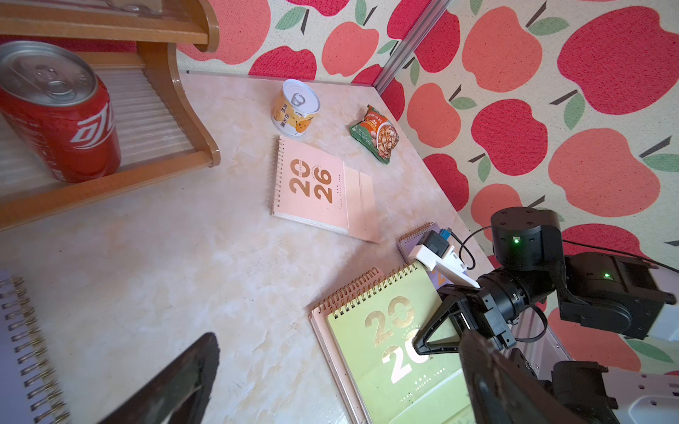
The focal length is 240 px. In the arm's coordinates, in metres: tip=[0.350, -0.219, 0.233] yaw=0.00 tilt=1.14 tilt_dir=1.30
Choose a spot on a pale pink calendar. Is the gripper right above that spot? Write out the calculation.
Pale pink calendar: pixel (333, 353)
Where the gripper would land: (231, 366)
Gap right in the image ≈ 0.117 m
Gap up in the image ≈ 0.015 m
Image right, in the arm's axes = (cos(yaw), sin(yaw)) = (cos(0.00), sin(0.00)) = (1.000, 0.000)
Image up, in the arm's axes = (-sin(yaw), cos(yaw)) = (0.000, 1.000)
Move = gap right × image right + gap up × image up = 0.117 × (1.000, 0.000) + 0.015 × (0.000, 1.000) = (0.117, 0.015) m
Target = tip + move = (0.350, -0.219) + (0.117, 0.015) = (0.467, -0.204) m
Length of the move = √(0.117² + 0.015²) = 0.118 m
Lined up (within 0.02 m)? 0.118 ≥ 0.02, so no
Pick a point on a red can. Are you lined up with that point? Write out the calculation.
Red can: pixel (62, 117)
Where the gripper would land: (231, 366)
Gap right in the image ≈ -0.175 m
Gap up in the image ≈ 0.141 m
Image right, in the arm's axes = (cos(yaw), sin(yaw)) = (cos(0.00), sin(0.00)) = (1.000, 0.000)
Image up, in the arm's axes = (-sin(yaw), cos(yaw)) = (0.000, 1.000)
Move = gap right × image right + gap up × image up = -0.175 × (1.000, 0.000) + 0.141 × (0.000, 1.000) = (-0.175, 0.141) m
Target = tip + move = (0.350, -0.219) + (-0.175, 0.141) = (0.175, -0.078) m
Length of the move = √((-0.175)² + 0.141²) = 0.225 m
Lined up (within 0.02 m)? 0.225 ≥ 0.02, so no
